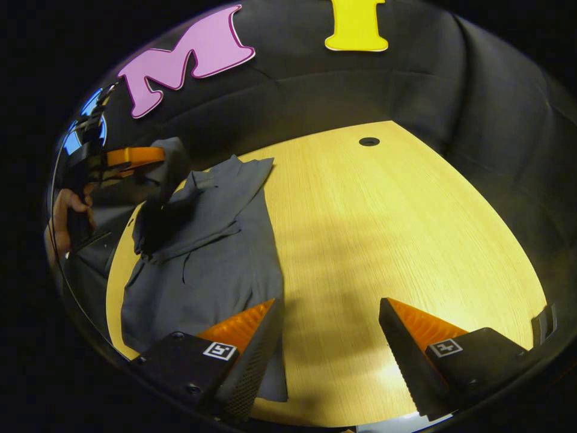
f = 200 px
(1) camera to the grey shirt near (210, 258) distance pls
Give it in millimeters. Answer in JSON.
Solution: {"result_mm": 324}
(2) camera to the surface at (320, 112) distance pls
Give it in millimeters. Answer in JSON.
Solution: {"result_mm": 463}
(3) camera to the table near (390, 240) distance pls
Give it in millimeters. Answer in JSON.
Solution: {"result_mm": 231}
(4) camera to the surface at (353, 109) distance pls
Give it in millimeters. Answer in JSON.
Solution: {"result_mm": 453}
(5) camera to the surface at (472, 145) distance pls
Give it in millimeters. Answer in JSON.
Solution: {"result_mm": 321}
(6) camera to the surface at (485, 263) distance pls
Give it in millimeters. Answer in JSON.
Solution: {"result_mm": 144}
